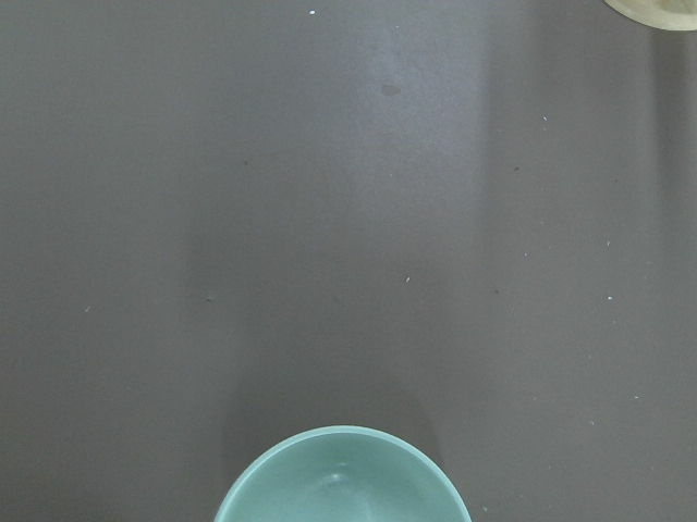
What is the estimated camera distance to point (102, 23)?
356 mm

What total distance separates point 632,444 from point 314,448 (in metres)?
0.20

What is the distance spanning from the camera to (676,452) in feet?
1.04

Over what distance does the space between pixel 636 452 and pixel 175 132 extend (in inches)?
14.39

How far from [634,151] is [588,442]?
0.20 meters

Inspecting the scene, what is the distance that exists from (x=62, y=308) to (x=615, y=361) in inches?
14.02

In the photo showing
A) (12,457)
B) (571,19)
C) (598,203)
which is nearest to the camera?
(12,457)

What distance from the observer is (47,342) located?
1.035 feet

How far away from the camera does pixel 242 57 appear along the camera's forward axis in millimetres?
355

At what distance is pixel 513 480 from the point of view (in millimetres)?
310

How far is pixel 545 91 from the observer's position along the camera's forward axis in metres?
0.36

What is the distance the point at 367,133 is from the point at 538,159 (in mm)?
120

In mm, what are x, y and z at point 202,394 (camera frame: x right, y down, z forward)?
(-92, 84, 313)

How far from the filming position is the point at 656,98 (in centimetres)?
36.0

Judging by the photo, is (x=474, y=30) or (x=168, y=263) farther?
(x=474, y=30)

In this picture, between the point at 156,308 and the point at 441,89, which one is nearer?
the point at 156,308

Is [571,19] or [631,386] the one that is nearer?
[631,386]

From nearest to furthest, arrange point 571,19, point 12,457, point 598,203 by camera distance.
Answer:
1. point 12,457
2. point 598,203
3. point 571,19

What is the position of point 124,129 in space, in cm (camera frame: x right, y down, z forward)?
(-15.3, -8.8, 34.3)

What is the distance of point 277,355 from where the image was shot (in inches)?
12.56

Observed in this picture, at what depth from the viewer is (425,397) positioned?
0.32 metres

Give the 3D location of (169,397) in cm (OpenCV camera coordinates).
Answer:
(-11.2, 8.6, 31.2)
